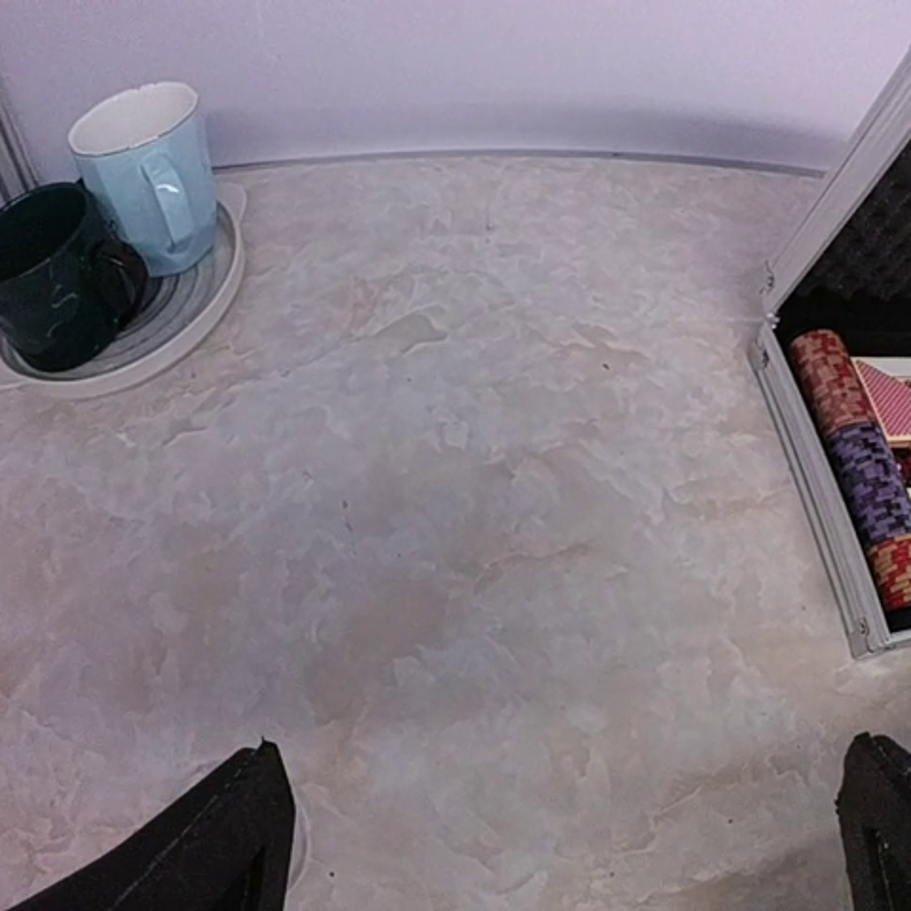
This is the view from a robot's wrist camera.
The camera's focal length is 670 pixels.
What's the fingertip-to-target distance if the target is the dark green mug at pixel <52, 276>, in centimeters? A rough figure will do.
36 centimeters.
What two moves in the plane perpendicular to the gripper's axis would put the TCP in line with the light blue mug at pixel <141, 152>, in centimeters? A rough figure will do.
Left by 22 centimeters and up by 11 centimeters.
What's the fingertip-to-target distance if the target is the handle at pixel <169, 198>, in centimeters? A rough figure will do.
35 centimeters.
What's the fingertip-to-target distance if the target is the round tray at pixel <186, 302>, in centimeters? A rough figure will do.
39 centimeters.
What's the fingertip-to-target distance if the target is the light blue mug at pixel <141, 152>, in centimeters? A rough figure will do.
37 centimeters.
